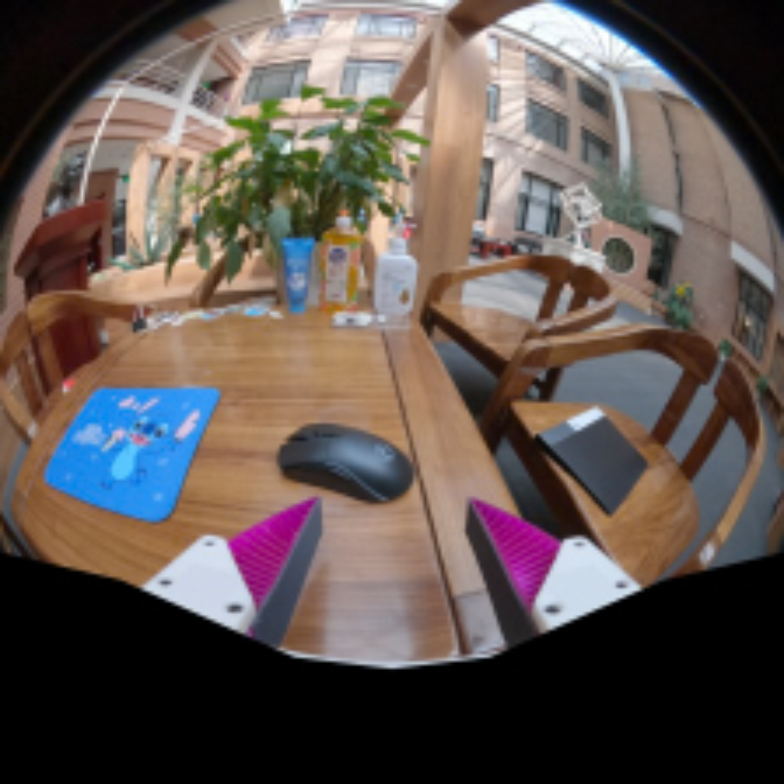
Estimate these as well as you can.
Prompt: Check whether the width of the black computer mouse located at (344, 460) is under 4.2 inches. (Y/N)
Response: Y

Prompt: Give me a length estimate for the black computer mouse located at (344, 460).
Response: 4.4 inches

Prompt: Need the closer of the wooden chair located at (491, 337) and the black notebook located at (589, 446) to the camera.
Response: the black notebook

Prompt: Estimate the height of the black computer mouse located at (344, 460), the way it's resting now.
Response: 1.4 inches

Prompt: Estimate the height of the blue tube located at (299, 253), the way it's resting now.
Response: 5.8 inches

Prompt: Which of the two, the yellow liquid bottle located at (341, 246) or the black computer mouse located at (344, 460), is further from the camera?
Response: the yellow liquid bottle

